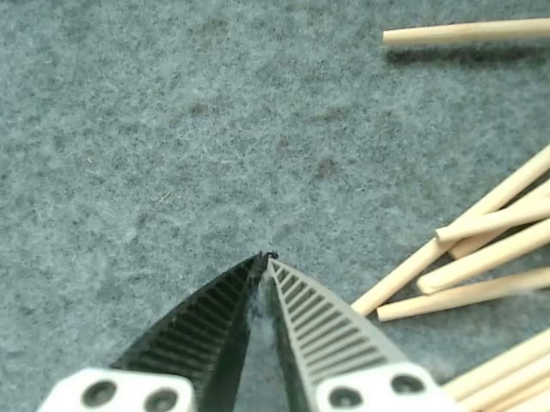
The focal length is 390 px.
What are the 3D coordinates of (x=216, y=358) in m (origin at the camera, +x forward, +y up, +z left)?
(0.085, -0.033, 0.013)

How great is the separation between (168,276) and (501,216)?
10.7 cm

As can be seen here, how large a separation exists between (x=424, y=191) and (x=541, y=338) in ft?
0.179

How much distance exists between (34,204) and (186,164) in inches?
2.33

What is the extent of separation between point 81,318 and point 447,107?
145 millimetres

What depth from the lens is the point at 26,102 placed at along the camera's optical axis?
0.148 meters

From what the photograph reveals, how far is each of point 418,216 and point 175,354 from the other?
0.278 ft

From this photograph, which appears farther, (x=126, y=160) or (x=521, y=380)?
(x=126, y=160)

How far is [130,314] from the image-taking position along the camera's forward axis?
13.5cm

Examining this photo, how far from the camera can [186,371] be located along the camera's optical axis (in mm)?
80

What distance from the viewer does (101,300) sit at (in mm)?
137

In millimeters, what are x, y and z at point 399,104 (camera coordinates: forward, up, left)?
(130, 34, -42)

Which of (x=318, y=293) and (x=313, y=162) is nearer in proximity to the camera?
(x=318, y=293)

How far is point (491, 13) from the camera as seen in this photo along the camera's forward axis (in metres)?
0.128

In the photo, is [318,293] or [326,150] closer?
[318,293]

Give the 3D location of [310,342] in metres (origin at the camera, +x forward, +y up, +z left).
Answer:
(0.088, -0.031, -0.008)

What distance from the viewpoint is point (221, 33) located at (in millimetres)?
140

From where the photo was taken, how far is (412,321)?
0.408ft

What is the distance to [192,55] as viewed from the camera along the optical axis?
0.141 m

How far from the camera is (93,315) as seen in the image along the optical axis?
0.450 ft

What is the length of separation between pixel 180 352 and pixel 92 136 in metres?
0.094
